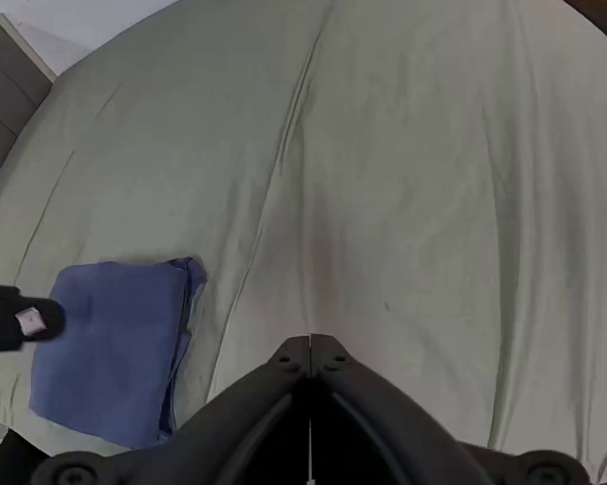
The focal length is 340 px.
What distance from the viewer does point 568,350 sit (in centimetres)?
19.3

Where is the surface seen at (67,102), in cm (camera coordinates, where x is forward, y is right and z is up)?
(76.4, -67.7, 37.5)

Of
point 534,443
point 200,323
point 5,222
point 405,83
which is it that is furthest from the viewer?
point 5,222

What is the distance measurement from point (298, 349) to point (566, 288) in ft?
0.75

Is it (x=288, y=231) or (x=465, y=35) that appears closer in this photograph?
(x=288, y=231)

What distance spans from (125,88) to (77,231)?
1.200 feet

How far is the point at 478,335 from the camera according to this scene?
8.83 inches

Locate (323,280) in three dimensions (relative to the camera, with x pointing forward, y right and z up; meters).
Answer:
(0.284, 0.017, -0.032)

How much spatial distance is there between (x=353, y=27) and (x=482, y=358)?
0.47 meters

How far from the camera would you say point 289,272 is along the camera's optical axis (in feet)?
0.97

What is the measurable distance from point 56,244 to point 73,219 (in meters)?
0.05

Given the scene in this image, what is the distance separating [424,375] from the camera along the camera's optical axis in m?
0.23

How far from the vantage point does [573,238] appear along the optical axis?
0.22 metres

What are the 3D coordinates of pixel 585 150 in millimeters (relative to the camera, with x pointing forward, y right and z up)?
(244, 270, 79)

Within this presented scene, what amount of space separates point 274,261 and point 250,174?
0.11 m

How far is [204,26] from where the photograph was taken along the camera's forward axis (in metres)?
0.63

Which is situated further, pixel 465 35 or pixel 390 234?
pixel 465 35

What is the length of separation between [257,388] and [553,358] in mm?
226

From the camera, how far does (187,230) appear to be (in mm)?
361

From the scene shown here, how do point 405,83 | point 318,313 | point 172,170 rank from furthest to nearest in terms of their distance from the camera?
point 172,170, point 405,83, point 318,313

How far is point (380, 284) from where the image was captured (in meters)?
0.27

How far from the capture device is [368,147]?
32.8 centimetres

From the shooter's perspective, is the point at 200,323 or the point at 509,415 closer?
the point at 509,415
